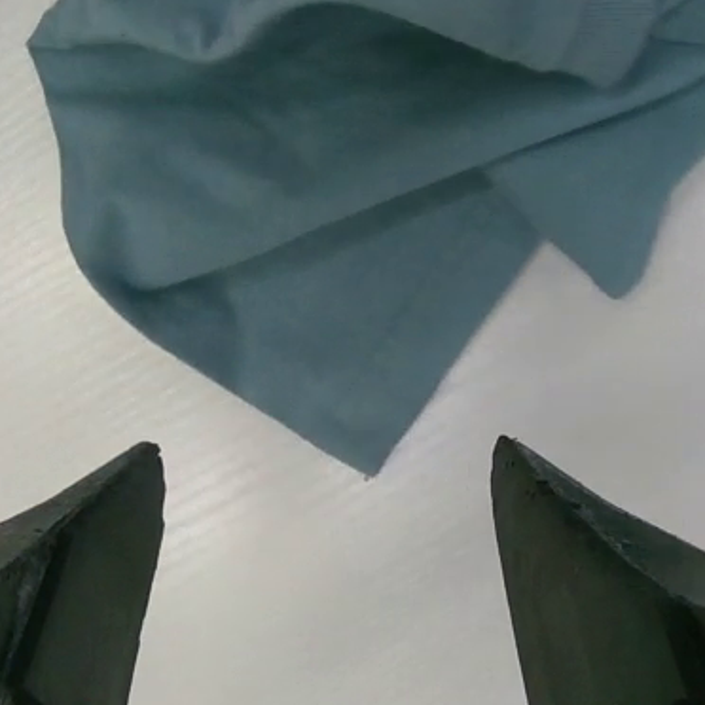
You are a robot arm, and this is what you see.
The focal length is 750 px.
The slate-blue cloth at (330,107) is how far from the camera?
1: 212mm
2: 146mm
1
